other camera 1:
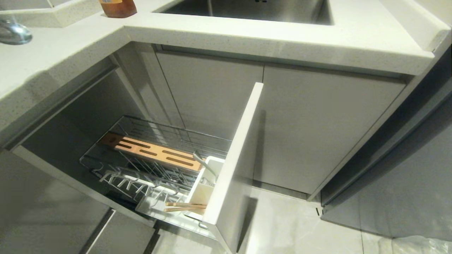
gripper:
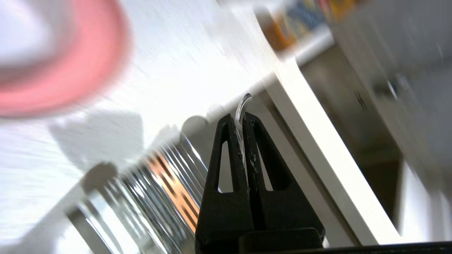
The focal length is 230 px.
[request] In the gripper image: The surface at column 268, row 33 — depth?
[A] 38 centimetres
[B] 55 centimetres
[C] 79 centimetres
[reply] [A] 38 centimetres
